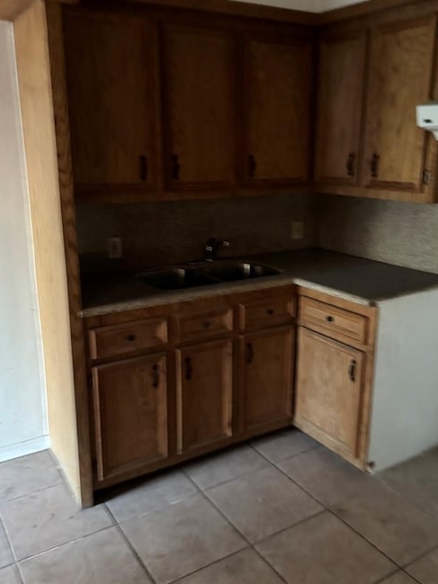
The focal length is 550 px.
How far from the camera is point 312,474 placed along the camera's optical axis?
267cm

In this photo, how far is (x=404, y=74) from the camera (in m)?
2.50

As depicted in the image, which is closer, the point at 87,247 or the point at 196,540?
the point at 196,540

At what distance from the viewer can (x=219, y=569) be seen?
2.11m

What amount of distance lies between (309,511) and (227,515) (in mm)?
365

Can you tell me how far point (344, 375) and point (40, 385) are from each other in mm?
1550

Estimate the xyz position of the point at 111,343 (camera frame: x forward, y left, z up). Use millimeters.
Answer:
(2371, 457, -219)

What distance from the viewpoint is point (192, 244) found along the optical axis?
3098mm

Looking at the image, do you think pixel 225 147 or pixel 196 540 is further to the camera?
pixel 225 147

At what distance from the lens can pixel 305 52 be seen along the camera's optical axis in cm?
291

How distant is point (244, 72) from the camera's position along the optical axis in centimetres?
275

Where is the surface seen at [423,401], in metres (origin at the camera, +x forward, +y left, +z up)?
(2.73, -1.03, -0.55)

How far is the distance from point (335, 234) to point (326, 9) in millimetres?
1258

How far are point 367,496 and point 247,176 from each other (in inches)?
66.2

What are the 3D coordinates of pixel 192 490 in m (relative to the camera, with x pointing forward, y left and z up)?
(2.58, 0.12, -0.93)

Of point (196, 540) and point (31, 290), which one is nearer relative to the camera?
point (196, 540)

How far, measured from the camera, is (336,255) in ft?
10.9

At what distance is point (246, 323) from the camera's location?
8.90 feet

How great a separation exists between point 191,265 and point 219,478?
3.71 ft

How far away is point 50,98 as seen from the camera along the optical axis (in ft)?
6.73

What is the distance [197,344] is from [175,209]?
83 centimetres
